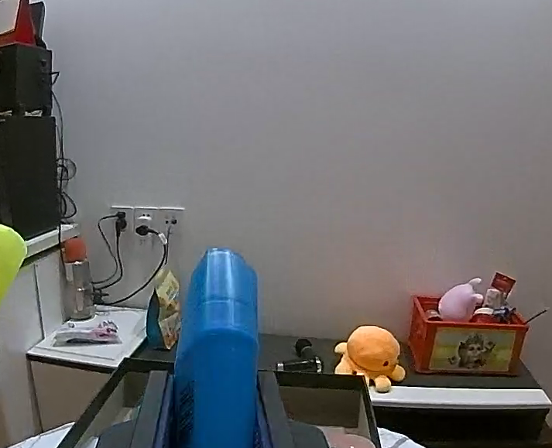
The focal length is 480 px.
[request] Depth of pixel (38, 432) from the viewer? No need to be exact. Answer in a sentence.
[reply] In camera coordinates, pixel (38, 432) has a depth of 1.2 m.
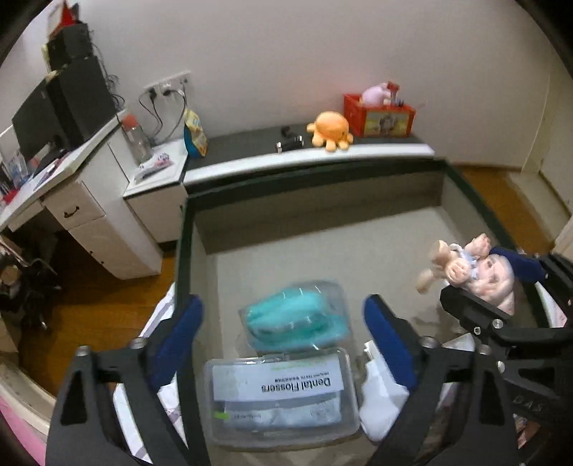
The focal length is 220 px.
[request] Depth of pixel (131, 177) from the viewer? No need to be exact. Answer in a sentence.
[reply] In camera coordinates, pixel (131, 177) has a depth of 0.8 m.
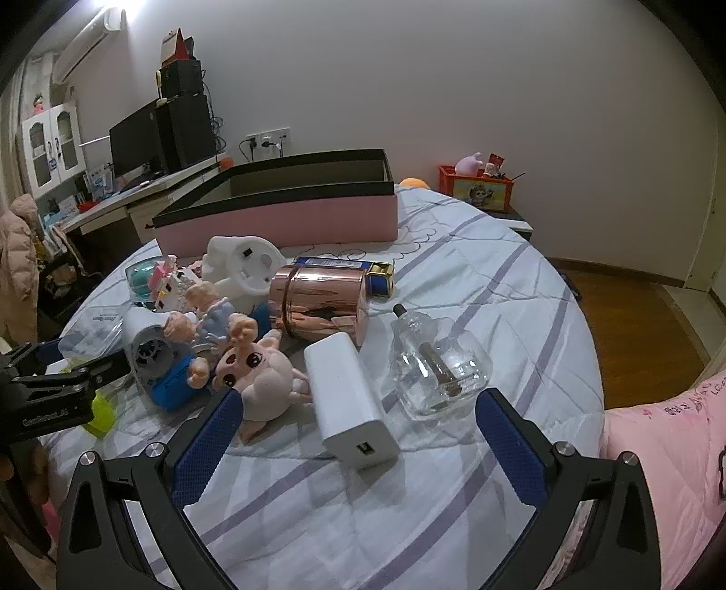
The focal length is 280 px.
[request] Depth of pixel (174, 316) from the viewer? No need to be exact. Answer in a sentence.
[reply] In camera coordinates, pixel (174, 316) has a depth of 0.1 m.
